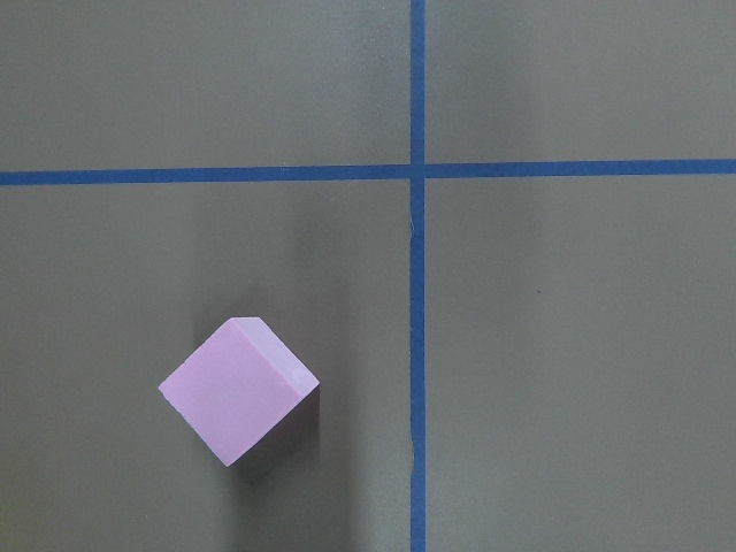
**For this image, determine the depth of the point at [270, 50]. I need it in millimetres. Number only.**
384

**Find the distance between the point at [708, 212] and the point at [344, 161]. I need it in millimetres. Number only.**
252

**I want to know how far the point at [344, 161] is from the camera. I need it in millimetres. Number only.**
376

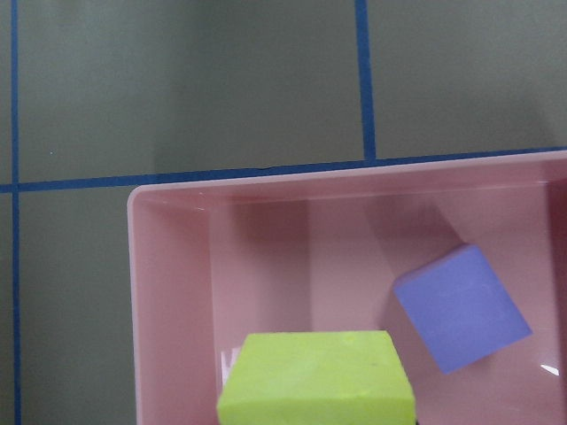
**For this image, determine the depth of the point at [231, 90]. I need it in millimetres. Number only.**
380

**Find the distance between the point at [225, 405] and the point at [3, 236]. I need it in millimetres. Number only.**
478

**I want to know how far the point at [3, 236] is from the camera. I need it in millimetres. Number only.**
465

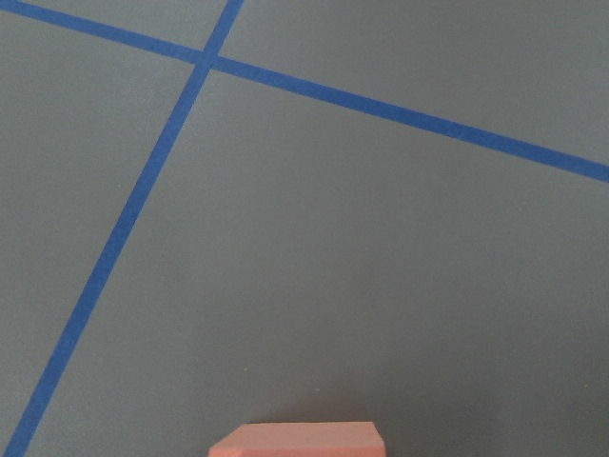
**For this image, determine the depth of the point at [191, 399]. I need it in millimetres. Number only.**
221

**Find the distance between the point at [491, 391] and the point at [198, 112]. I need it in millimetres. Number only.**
220

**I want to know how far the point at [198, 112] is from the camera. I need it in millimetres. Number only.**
266

